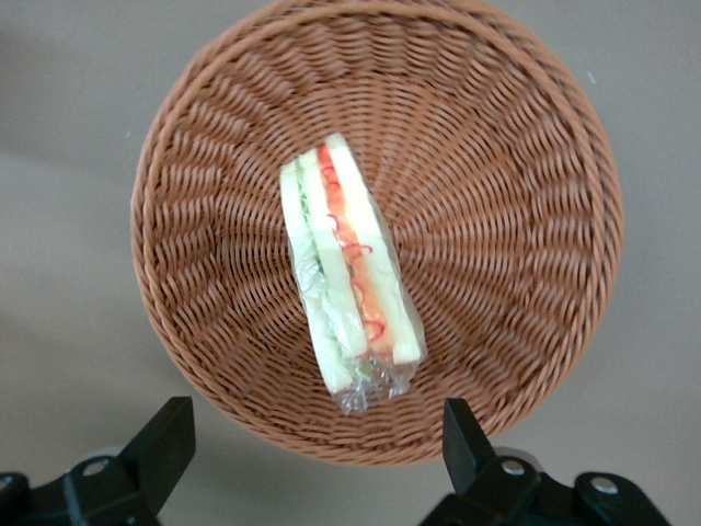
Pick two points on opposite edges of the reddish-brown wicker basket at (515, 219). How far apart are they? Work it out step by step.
True span: about 29.2 cm
Edge pixels: (130, 232), (622, 232)
Span in the image = 622 - 130 = 492 px
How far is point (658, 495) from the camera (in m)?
0.34
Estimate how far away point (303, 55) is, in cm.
25.2
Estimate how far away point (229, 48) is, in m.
0.23
